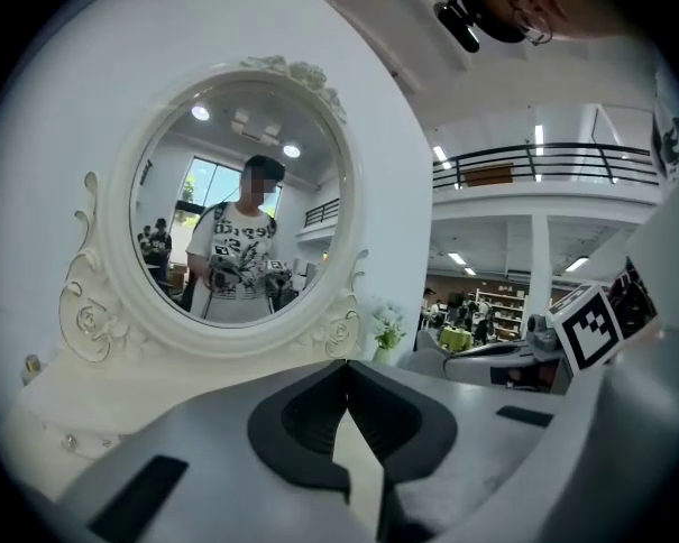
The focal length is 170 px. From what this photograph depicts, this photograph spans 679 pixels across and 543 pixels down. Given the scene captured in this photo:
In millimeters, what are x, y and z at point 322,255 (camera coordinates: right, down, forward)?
(-42, -40, 417)

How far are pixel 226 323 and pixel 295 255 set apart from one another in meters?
0.203

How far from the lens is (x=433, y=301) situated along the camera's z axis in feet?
15.958

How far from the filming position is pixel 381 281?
559 millimetres

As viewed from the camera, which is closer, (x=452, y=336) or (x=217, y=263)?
(x=217, y=263)

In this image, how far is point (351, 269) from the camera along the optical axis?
1.434 feet

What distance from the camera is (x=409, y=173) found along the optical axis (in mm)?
685

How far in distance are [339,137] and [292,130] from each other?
0.122 m

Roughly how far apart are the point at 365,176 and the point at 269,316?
454 millimetres

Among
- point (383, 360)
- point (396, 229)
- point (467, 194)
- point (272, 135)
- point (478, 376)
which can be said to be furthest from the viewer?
point (467, 194)

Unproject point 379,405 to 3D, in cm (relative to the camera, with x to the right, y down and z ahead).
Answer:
(2.0, 6.7, 6.9)

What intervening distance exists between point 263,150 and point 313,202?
16.7 cm

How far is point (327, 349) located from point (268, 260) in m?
0.257

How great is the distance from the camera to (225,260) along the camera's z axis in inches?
11.37

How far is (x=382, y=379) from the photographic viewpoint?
0.077m

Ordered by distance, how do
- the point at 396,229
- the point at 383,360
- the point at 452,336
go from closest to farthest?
1. the point at 383,360
2. the point at 396,229
3. the point at 452,336

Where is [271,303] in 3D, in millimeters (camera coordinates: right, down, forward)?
(-143, 66, 339)

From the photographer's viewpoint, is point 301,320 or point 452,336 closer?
point 301,320

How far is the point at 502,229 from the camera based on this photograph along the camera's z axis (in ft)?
7.423

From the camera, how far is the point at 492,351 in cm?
16.0

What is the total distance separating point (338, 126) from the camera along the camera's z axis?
36.8cm

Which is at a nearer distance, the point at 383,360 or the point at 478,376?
the point at 478,376

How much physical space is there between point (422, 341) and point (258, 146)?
4.983ft
